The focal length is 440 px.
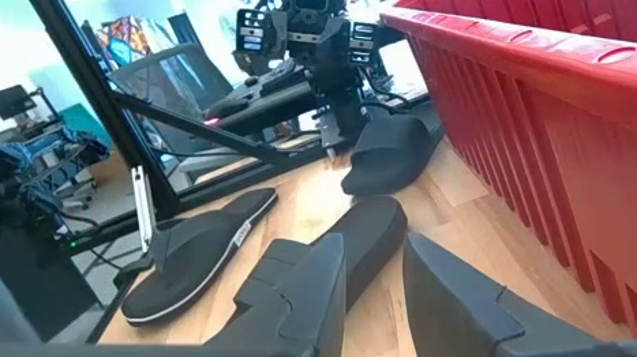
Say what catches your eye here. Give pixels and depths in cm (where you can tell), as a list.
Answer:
- black slide [368, 232]: 43.0 cm
- bin [588, 115]
- flip-flop [190, 255]: 53.9 cm

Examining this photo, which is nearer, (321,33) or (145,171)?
(321,33)

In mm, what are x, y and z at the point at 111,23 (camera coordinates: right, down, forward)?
(-2090, -1565, 4509)

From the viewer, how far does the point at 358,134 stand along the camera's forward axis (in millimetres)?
747

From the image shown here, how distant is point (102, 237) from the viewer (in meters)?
0.838

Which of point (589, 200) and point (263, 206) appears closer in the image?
point (589, 200)

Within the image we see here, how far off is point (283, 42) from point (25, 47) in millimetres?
5012

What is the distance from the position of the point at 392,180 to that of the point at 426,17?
0.736 ft

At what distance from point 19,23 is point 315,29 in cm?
501.4

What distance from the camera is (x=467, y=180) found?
503 millimetres

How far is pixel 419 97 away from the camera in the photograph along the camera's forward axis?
0.783 meters

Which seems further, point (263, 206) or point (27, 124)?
point (27, 124)

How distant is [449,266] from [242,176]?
0.747m

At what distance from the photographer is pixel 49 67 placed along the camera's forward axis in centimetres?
456.2

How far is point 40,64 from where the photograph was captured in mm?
4541

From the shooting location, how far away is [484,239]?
1.308 ft

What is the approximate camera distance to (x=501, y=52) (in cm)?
20.8

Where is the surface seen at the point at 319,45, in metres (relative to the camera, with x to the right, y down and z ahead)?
(0.002, -0.167, 0.552)
